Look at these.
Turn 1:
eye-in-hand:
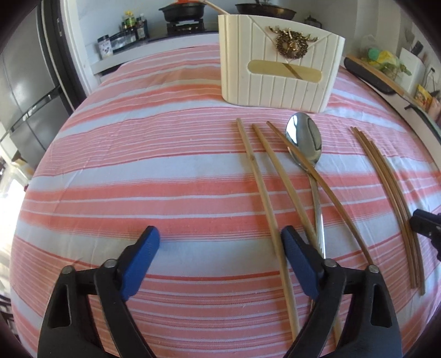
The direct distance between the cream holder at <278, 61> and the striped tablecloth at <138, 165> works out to 19.3 cm.
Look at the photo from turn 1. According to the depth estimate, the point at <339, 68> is 41.1 cm from the camera.
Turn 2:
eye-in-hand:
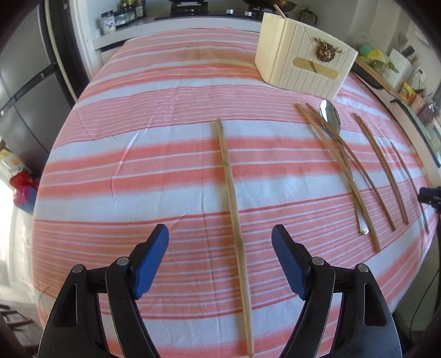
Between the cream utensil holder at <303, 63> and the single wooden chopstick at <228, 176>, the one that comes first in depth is the single wooden chopstick.
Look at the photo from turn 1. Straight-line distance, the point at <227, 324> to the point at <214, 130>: 17.6 cm.
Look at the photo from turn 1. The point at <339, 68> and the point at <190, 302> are 76.4 cm apart.
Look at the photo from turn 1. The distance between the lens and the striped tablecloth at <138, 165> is 15.4 cm.
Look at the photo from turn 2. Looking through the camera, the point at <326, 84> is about 22.1 cm away.
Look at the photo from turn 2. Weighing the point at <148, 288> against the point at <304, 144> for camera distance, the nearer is the point at <148, 288>.
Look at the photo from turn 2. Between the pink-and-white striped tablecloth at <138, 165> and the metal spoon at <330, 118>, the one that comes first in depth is the pink-and-white striped tablecloth.
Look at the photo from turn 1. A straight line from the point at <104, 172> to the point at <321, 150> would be 22.6 cm long.
